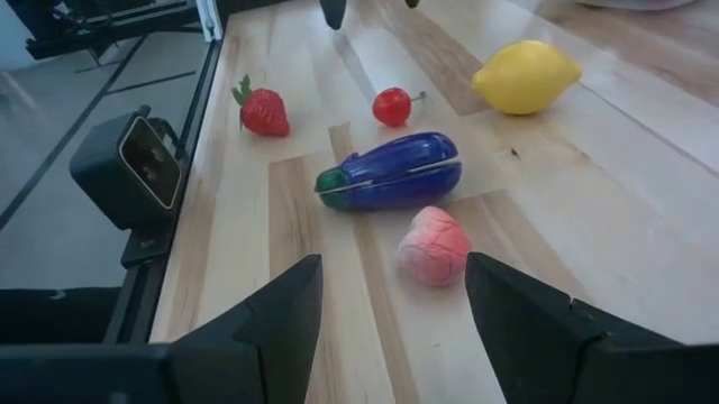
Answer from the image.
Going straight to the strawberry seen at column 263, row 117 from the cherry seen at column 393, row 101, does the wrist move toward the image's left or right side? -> left
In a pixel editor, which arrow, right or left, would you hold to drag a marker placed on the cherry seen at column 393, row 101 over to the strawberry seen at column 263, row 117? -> left
